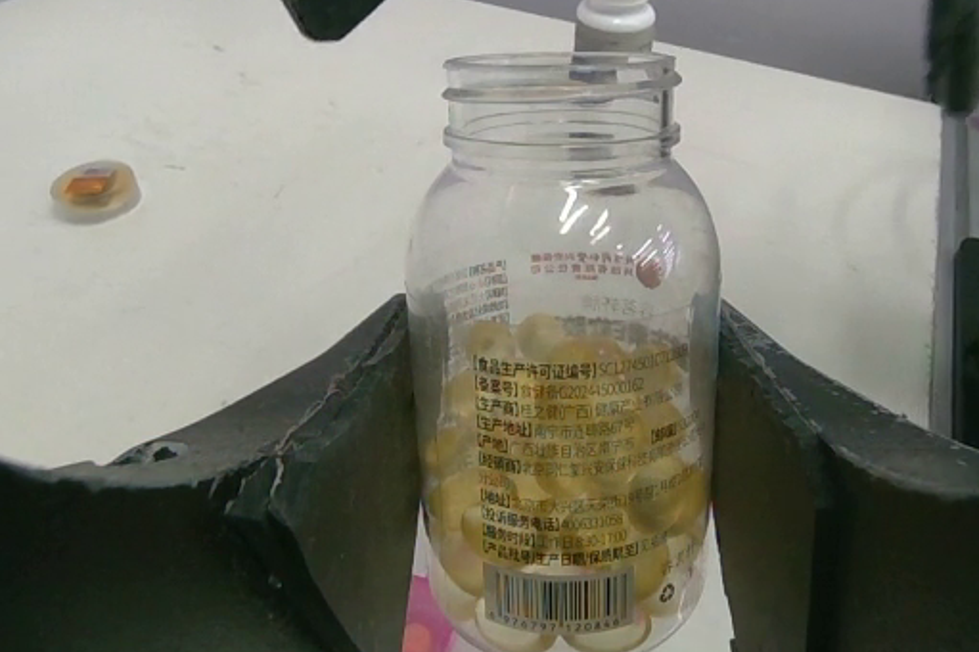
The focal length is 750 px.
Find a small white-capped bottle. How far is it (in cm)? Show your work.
Position in the image: (615, 16)
Edges: (578, 6), (655, 9)
Size in the image = √((655 - 578)² + (9 - 6)²) = 77 px
Real size ≈ 4.8 cm
Depth = focal length · real size / size in the image = 750 · 4.8 / 77 = 46.8 cm
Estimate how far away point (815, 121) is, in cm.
50.6
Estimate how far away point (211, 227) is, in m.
0.391
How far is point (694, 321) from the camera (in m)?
0.109
